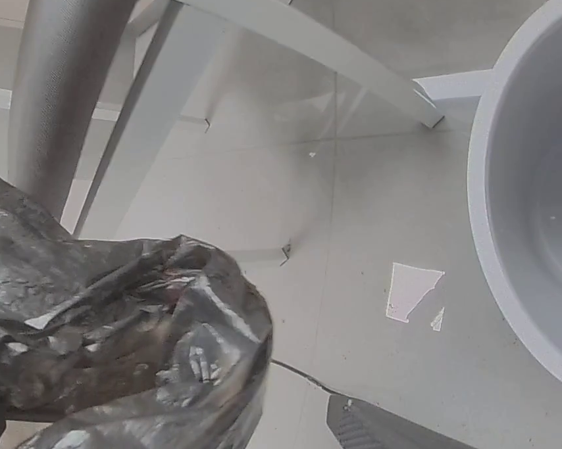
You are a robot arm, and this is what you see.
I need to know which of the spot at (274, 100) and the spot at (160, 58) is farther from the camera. Looks like the spot at (274, 100).
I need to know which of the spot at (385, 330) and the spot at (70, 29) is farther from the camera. Looks like the spot at (385, 330).
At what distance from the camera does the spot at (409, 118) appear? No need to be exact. Roughly 48 centimetres.
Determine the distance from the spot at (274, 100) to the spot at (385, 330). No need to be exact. Roughly 44 centimetres in a straight line.
